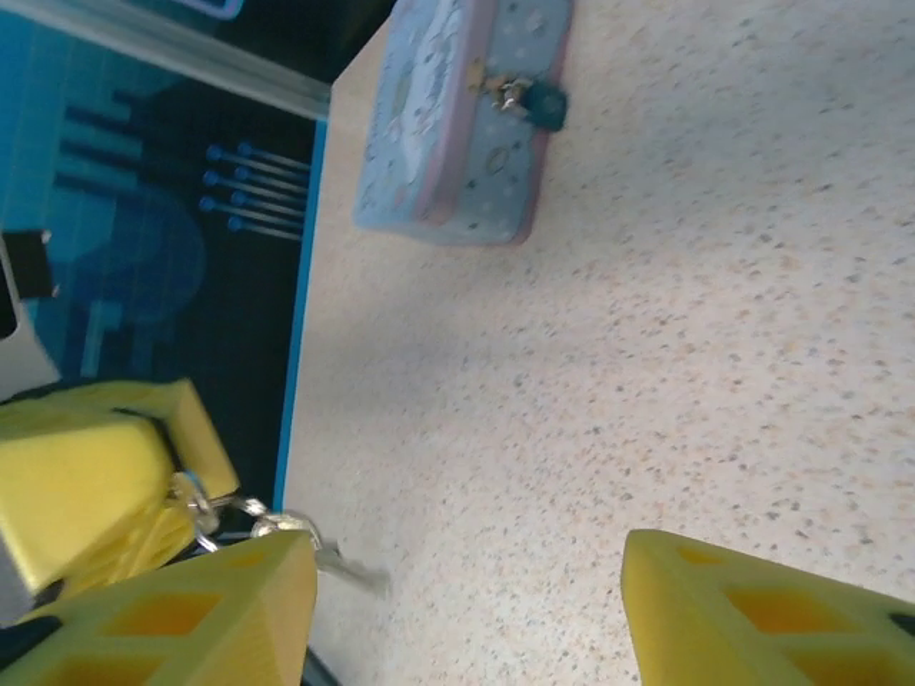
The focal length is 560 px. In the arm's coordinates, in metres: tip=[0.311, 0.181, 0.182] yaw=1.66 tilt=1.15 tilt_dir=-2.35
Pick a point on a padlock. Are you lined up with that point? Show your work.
Padlock: pixel (531, 97)
Spot straight below the gripper: (891, 536)
Error right in the picture ≈ -0.124 m
Error up in the picture ≈ 0.255 m
Picture right, in the arm's axes = (cos(yaw), sin(yaw)) = (cos(1.66), sin(1.66)) = (-0.089, 0.996)
Picture up, in the arm's axes = (-sin(yaw), cos(yaw)) = (-0.996, -0.089)
Move = error right × picture right + error up × picture up = -0.124 × (-0.089, 0.996) + 0.255 × (-0.996, -0.089) = (-0.243, -0.146) m
Target = tip + move = (0.311, 0.181) + (-0.243, -0.146) = (0.068, 0.035) m
Distance to move = √((-0.243)² + (-0.146)²) = 0.283 m
Lined up (within 0.02 m)? 0.283 ≥ 0.02, so no
